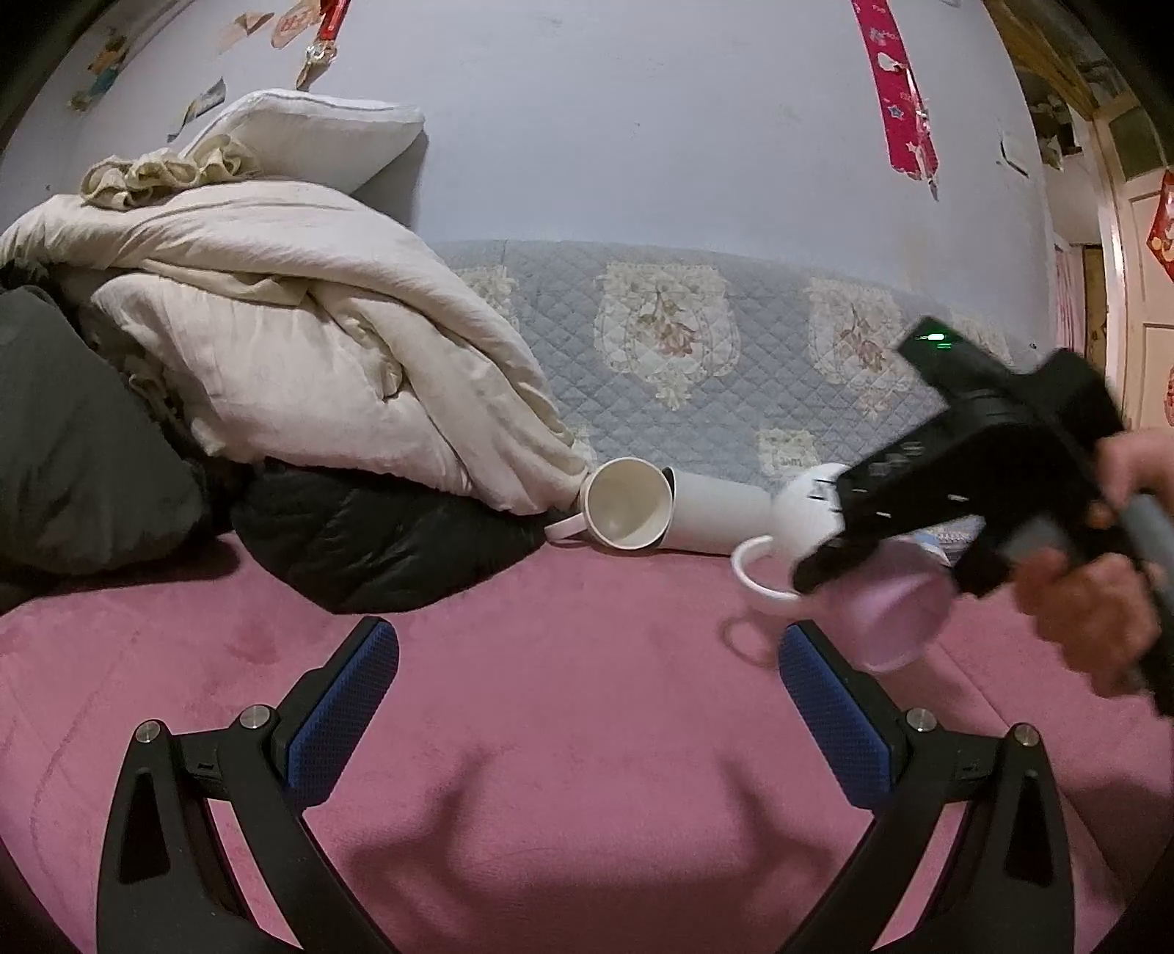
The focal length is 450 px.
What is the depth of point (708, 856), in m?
0.124
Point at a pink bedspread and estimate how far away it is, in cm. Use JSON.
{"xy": [585, 763], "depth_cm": 17.3}
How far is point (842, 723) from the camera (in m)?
0.070
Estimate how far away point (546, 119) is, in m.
0.548
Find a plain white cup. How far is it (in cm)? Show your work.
Pixel: (625, 501)
Endpoints: (606, 545), (617, 459)
Apparent span = sqrt((617 - 606)**2 + (545 - 459)**2) = 87 px
Real span ~ 7.8 cm
Distance = focal length * real span / apparent span = 450 * 7.8 / 87 = 40.3 cm
